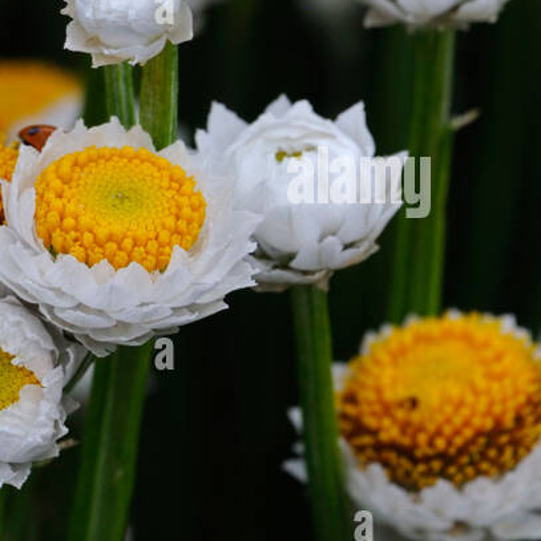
<question>Give the 3D distance separating the green flower stem at (108, 461) and the slender green stalk at (335, 500). No need to be exact. Use a full sentence.</question>
<answer>The slender green stalk at (335, 500) lies at a distance from the green flower stem at (108, 461) of about 2 cm.</answer>
<question>How far is the green flower stem at (108, 461) from where the picture was taken? No need to be exact. Use a full sentence.</question>
<answer>The green flower stem at (108, 461) has a depth from the camera of 24 cm.</answer>
